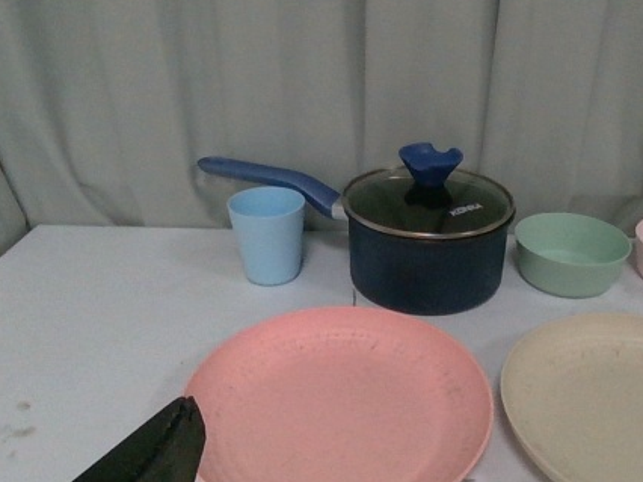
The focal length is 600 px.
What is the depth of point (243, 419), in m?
0.451
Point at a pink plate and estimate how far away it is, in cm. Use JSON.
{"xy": [347, 417], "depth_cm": 45.6}
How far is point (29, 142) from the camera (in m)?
0.652
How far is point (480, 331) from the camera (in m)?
0.566
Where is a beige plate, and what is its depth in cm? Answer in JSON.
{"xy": [603, 389], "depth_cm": 48.6}
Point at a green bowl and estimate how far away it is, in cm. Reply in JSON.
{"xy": [566, 241], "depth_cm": 67.8}
